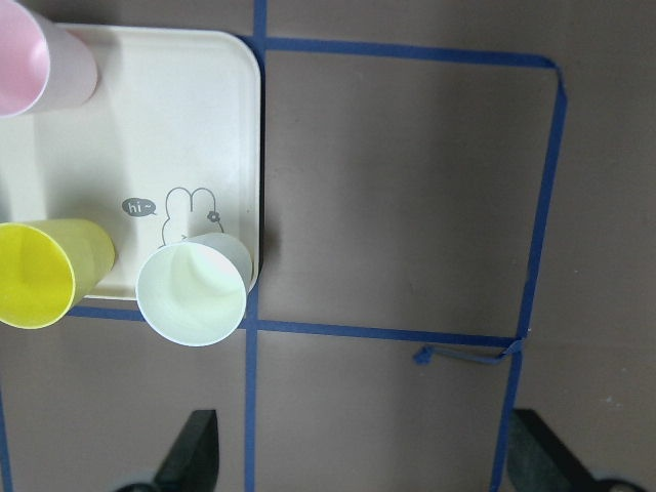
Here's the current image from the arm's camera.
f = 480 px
Where's the white cup at (x=192, y=282) relative to the claw, left or right? Looks like left.
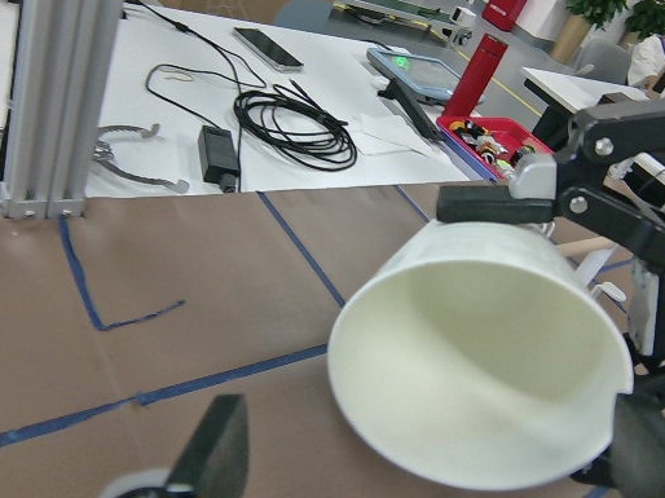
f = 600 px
Where's the white cup at (x=480, y=369) relative to the claw, left or right? Looks like right.
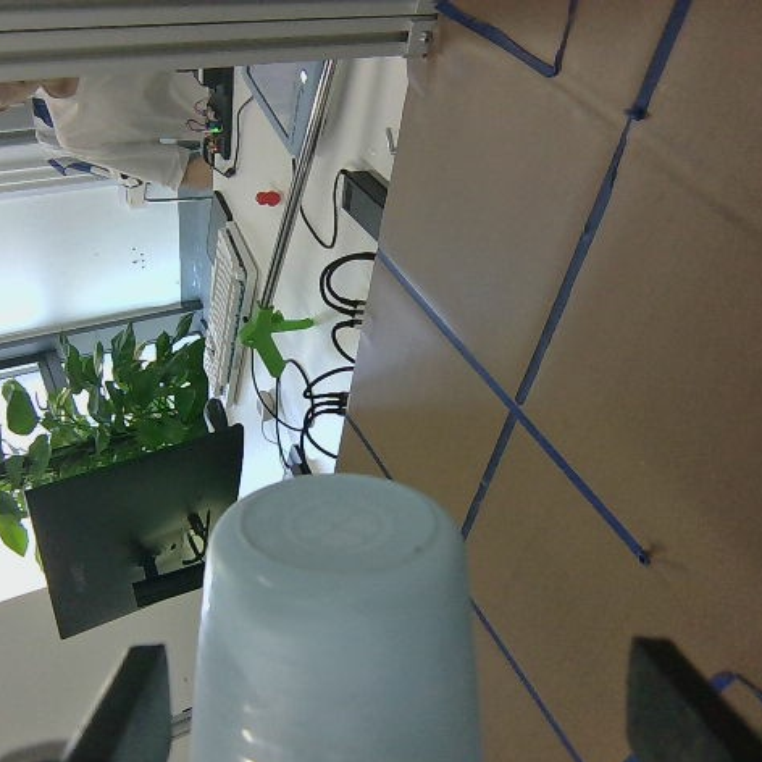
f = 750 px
Where's the white cup at (x=336, y=649) relative to the claw, left or right? Looks like left.
